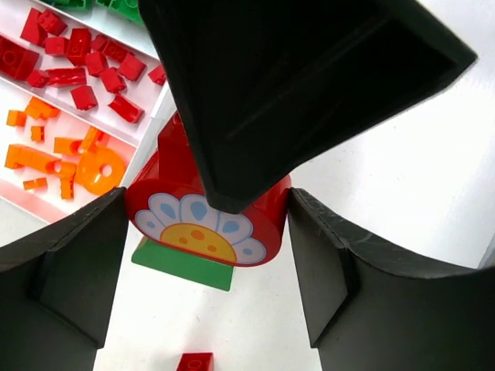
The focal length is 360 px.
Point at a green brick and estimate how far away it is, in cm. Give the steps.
Position in the image: (168, 260)
Edges: (136, 249), (231, 281)
Apparent size = √((231 - 136)² + (281 - 249)²) = 100 px
True size ≈ 4.4 cm
Distance from the camera = focal length × true size / apparent size = 360 × 4.4 / 100 = 15.8 cm
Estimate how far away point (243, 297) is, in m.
0.353
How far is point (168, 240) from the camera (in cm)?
14.6
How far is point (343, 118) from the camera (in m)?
0.086
